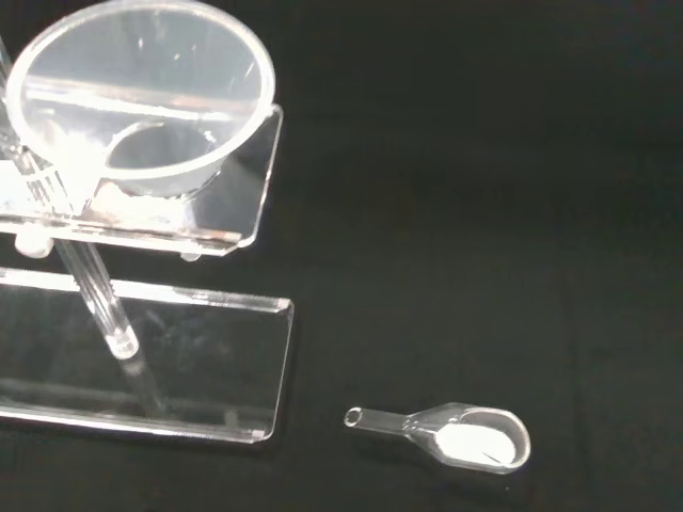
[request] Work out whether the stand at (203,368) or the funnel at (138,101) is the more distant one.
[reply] The stand lies farther out.
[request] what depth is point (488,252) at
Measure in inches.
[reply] Somewhere near 18.6 inches.
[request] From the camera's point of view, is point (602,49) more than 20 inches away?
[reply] yes
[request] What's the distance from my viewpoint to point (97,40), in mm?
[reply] Around 252 millimetres.
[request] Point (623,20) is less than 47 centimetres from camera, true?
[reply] no
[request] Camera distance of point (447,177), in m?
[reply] Looks like 0.512 metres.
